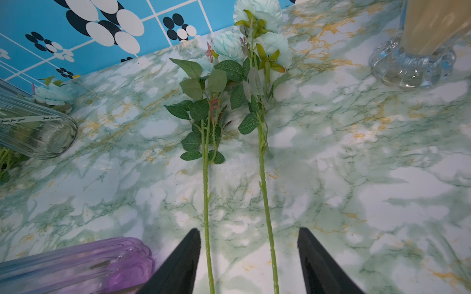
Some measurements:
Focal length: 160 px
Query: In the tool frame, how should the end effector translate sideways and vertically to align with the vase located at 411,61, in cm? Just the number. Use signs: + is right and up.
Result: 22.2, 8.2
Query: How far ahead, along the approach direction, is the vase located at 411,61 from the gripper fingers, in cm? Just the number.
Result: 18.3
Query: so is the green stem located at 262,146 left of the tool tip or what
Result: nope
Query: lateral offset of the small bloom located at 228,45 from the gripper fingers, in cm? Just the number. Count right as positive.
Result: -3.0
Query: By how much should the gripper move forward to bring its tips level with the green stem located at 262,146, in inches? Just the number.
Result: 5.2
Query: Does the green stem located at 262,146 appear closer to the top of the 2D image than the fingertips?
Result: yep
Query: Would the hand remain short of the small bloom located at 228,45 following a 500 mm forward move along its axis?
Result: nope
